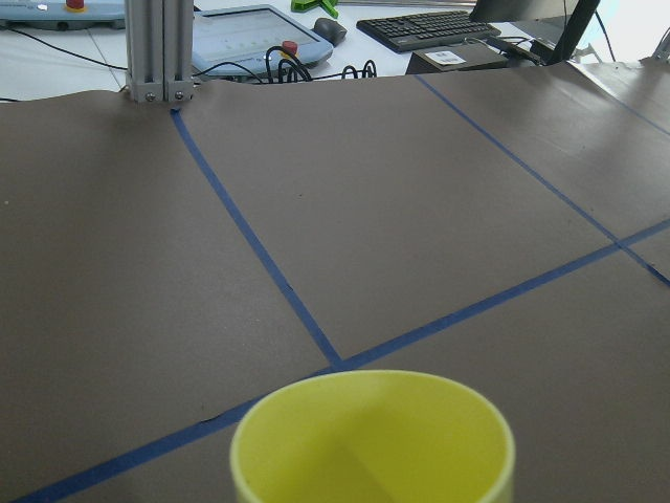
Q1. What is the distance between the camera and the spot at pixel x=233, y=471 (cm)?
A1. 13.1

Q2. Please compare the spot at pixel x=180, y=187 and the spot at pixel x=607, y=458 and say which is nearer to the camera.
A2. spot at pixel x=607, y=458

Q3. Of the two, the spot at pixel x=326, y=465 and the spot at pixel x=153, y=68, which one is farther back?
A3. spot at pixel x=153, y=68

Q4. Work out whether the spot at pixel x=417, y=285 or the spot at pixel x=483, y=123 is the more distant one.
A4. spot at pixel x=483, y=123

